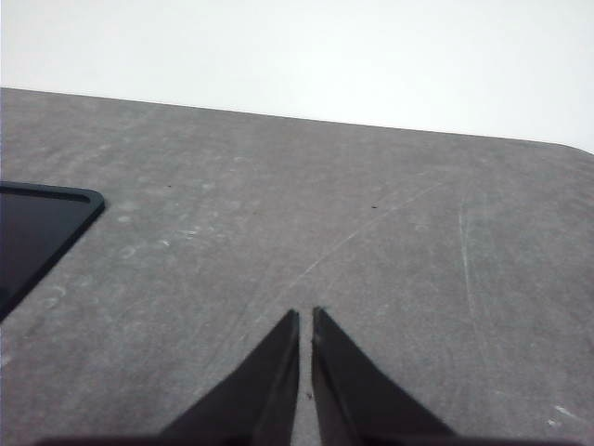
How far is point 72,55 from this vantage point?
2.176 ft

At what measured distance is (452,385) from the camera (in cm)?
26.8

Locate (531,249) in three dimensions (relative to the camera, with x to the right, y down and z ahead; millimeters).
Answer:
(224, 27, 418)

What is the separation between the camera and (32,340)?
0.875 feet

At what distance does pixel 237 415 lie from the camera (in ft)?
0.24

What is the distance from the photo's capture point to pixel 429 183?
532mm

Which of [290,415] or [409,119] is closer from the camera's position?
[290,415]

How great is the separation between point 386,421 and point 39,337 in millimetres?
273

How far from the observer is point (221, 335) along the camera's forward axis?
0.28m

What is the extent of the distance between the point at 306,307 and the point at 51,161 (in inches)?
14.29

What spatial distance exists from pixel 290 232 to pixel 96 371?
20.2 centimetres

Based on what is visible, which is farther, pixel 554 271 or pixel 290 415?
pixel 554 271

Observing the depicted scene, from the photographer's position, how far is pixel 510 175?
58.0 cm

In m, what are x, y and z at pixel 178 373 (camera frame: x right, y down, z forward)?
(-0.077, 0.092, 0.256)

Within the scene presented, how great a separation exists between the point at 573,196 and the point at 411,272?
1.030 feet

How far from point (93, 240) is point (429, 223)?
12.75 inches

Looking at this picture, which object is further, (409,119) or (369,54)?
(409,119)

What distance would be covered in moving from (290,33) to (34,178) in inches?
15.72

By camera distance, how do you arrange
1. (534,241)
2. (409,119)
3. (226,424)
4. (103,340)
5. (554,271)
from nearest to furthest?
(226,424) → (103,340) → (554,271) → (534,241) → (409,119)

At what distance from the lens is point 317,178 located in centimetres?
51.2

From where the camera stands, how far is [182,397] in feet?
0.80

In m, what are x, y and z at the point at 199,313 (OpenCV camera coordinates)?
(-0.076, 0.065, 0.300)

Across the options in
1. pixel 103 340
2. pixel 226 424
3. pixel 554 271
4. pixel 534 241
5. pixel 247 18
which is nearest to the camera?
pixel 226 424
